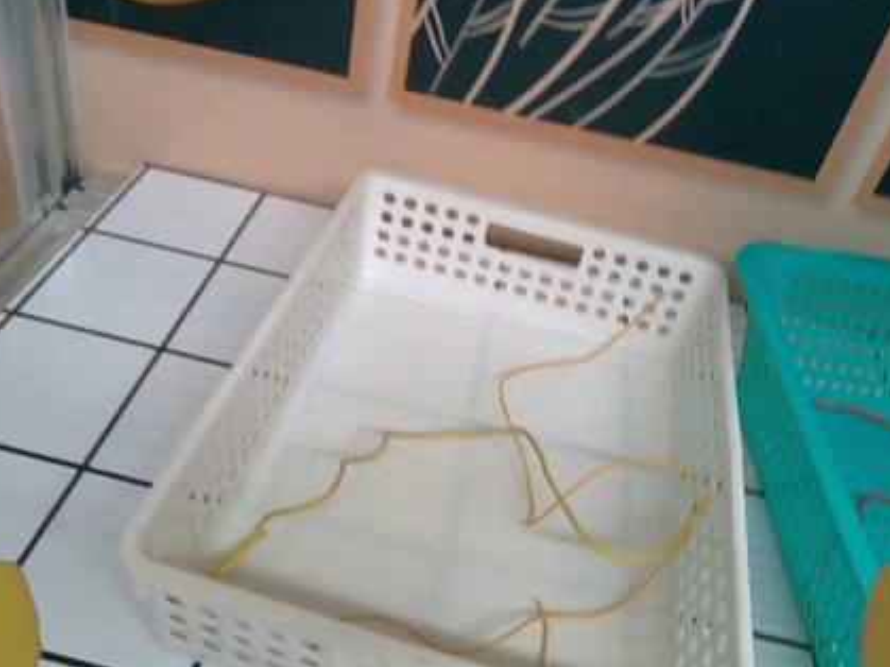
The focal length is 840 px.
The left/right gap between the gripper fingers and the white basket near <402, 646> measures 0.6 in to the left.
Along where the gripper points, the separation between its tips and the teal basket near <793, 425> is 11.8 in.
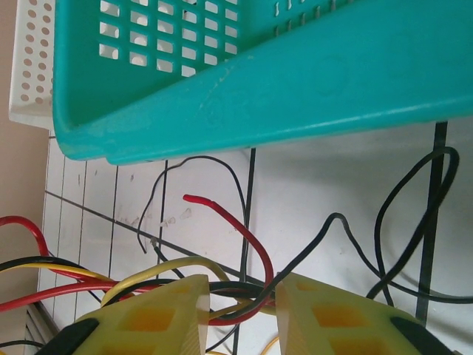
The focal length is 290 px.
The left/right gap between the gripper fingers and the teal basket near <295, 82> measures 0.3 in to the right.
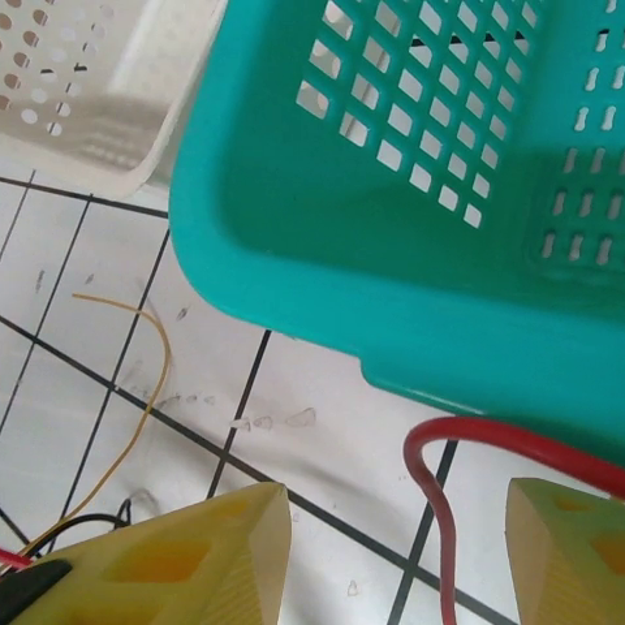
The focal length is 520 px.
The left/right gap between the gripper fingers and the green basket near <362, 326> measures 0.2 in to the left.
